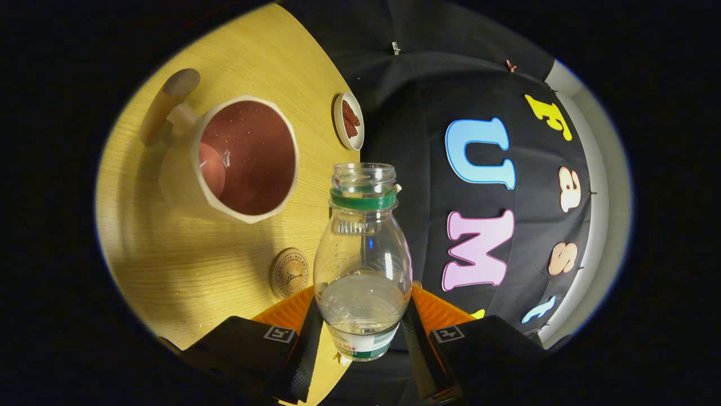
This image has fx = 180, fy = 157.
the small white dish at pixel (349, 120) depth value - 20 inches.
point (217, 164) depth value - 5 inches.
the round wooden coaster at pixel (289, 273) depth value - 10 inches.
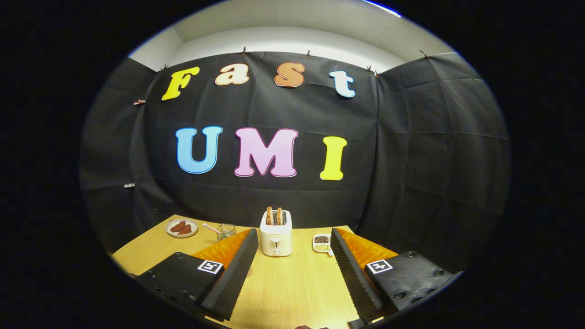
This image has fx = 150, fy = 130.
the small white divided dish at pixel (321, 243) depth value - 23 inches.
the small round plate at pixel (181, 228) depth value - 22 inches.
the white toaster at pixel (276, 237) depth value - 19 inches.
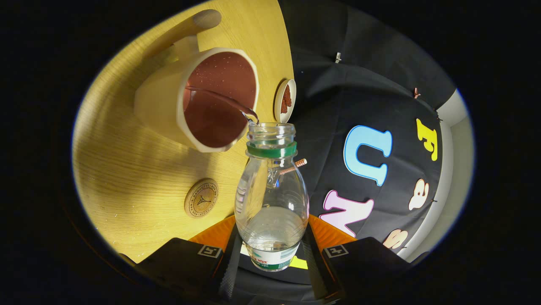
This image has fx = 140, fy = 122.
the cream mug at pixel (199, 101) depth value - 5 inches.
the black cloth wall at pixel (372, 84) depth value - 25 inches.
the small white dish at pixel (285, 101) depth value - 20 inches.
